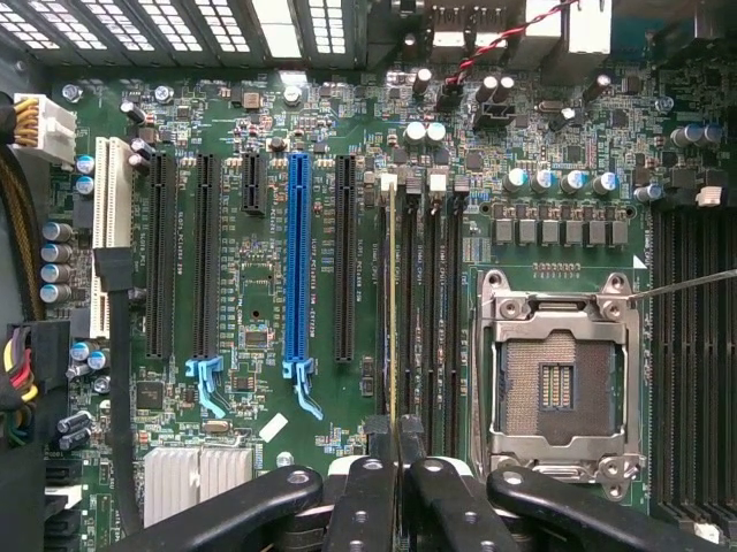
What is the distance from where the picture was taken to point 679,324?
0.201 m

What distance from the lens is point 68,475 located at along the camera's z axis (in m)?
0.197

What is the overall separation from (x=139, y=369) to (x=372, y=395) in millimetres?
105

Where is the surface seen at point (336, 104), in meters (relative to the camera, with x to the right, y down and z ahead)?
(-0.014, -0.081, 0.206)

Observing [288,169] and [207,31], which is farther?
[288,169]

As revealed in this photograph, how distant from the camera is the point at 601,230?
0.655 ft

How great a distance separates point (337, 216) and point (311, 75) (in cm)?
6.7

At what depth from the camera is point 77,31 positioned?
0.178 meters

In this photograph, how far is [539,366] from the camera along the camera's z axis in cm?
20.0

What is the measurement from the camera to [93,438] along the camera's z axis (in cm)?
20.2

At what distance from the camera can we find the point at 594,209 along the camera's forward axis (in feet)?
0.672

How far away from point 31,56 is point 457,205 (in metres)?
0.197

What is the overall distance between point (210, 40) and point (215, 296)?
107 millimetres

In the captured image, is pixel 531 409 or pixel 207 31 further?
pixel 531 409

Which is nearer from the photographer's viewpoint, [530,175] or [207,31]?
[207,31]

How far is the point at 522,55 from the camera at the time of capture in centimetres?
19.3

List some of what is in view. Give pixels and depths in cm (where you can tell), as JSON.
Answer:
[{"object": "ram", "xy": [393, 311]}, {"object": "square processor socket", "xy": [559, 384], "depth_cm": 20.1}, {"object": "motherboard", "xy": [258, 286], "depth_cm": 20.4}]

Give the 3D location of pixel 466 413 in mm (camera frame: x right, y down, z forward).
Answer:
(44, 59, 201)
